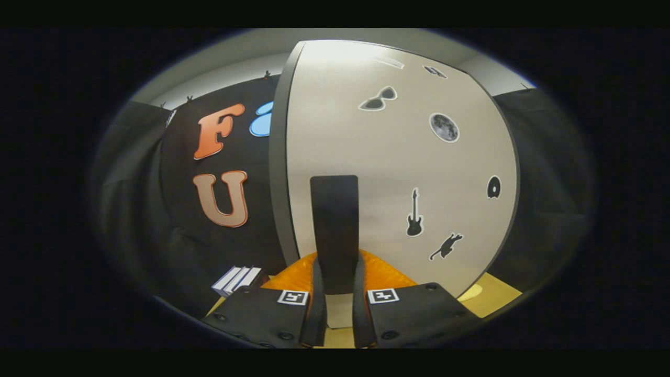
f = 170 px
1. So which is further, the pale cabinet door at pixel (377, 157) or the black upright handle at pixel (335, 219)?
The pale cabinet door.
